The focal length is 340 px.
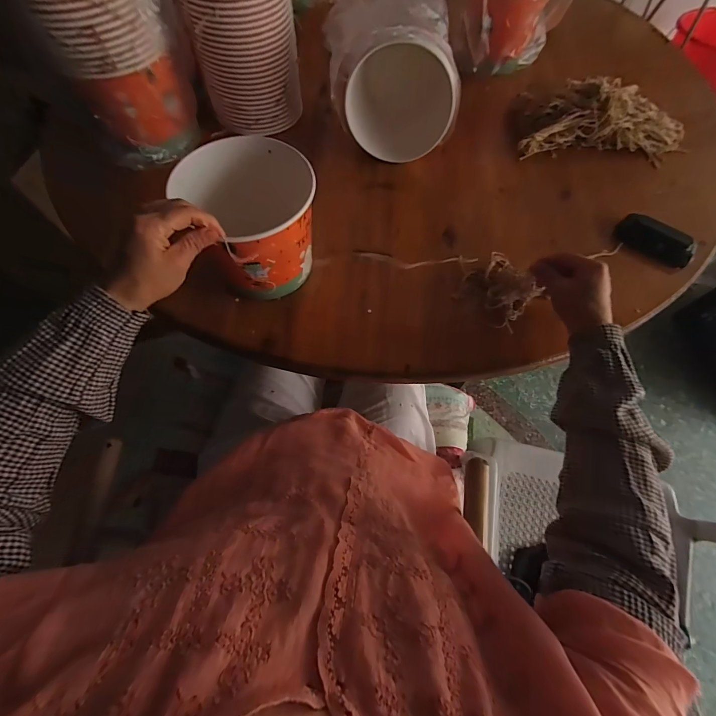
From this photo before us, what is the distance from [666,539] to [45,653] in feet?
1.438

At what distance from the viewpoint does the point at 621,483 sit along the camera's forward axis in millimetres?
311

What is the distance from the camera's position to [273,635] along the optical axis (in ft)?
0.714

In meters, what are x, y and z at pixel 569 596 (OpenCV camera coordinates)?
(0.163, 0.184, 0.264)

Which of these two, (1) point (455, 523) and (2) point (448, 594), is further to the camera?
(1) point (455, 523)

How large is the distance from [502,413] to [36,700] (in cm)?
122.5

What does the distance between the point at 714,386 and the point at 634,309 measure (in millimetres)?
1156

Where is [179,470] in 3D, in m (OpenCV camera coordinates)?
(-0.315, 0.199, 0.604)

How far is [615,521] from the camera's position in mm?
296

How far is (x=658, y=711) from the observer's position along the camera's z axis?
204mm

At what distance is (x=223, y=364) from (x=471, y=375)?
51.1 centimetres

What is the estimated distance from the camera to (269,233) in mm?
369

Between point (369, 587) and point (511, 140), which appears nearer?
point (369, 587)

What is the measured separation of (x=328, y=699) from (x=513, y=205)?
630 millimetres

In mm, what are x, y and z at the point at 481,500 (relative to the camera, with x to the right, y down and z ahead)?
(161, 186, 449)

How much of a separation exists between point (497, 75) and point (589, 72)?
0.651ft

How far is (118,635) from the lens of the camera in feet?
0.660

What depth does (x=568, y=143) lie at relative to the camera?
0.609m

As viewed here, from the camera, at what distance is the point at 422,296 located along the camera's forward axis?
1.611ft

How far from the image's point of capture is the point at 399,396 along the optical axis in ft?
2.043

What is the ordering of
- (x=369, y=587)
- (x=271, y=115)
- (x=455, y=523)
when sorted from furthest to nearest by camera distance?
1. (x=271, y=115)
2. (x=455, y=523)
3. (x=369, y=587)

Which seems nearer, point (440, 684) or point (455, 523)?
point (440, 684)

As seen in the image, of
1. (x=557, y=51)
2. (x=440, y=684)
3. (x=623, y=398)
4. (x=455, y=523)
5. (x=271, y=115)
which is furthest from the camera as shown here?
(x=557, y=51)
